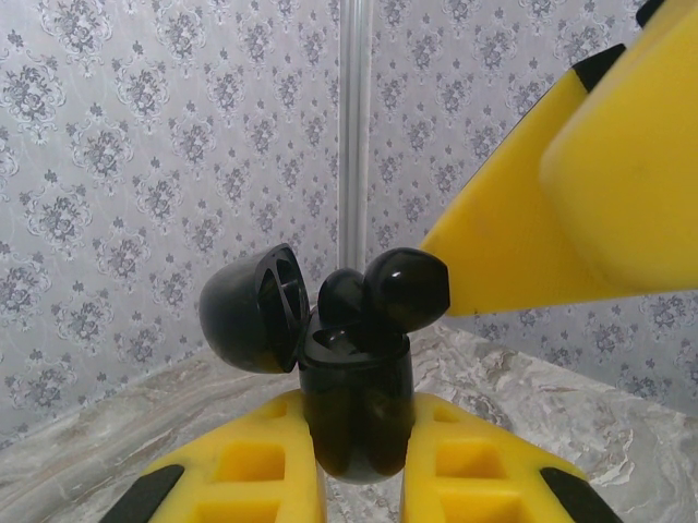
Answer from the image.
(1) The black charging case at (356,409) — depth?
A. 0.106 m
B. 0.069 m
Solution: B
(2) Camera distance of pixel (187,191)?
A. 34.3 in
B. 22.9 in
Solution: B
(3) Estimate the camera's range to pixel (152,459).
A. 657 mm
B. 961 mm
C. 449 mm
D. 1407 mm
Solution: C
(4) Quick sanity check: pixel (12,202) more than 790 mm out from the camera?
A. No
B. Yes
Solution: A
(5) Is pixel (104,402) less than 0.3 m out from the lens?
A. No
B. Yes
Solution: A
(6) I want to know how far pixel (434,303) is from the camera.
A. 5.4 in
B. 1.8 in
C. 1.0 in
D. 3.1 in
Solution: D
